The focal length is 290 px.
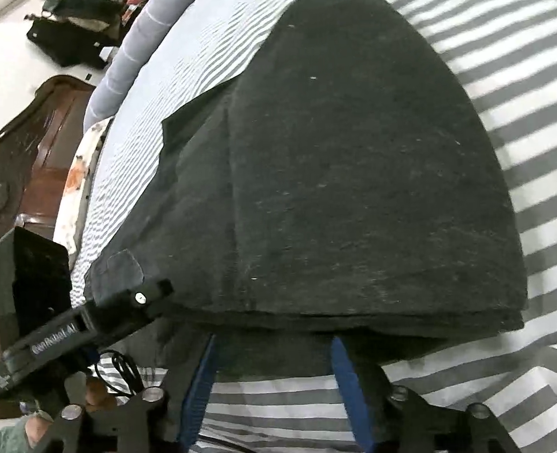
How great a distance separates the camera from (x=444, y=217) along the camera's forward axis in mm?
88

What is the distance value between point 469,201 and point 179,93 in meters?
0.39

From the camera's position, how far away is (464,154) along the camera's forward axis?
86 mm

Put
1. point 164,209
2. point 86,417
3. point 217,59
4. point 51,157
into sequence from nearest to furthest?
1. point 86,417
2. point 164,209
3. point 217,59
4. point 51,157

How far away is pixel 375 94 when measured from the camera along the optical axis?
116 millimetres

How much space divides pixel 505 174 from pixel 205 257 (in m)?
0.17

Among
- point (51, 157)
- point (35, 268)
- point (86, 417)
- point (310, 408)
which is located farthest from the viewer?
point (51, 157)

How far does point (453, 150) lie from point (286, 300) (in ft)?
0.32

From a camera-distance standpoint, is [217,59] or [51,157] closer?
[217,59]

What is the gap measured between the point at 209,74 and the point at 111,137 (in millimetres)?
760

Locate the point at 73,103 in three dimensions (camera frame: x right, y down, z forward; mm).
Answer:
(-1305, -850, 1368)

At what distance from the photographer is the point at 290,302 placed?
0.412ft

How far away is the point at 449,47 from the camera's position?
101 mm

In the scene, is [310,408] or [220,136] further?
[220,136]

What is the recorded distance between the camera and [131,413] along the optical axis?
5.9 cm

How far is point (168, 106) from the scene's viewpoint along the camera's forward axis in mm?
375

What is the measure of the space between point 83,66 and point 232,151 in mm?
2468

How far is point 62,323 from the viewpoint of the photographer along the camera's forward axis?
10.9cm

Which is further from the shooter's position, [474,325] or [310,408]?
[310,408]

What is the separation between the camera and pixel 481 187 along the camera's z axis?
0.08 m

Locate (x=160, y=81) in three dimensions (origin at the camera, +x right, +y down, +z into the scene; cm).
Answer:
(-23.7, -30.6, 49.8)

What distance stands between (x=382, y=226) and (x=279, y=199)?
0.06m

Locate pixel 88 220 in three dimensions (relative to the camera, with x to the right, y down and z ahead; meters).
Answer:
(-0.566, -0.035, 0.717)
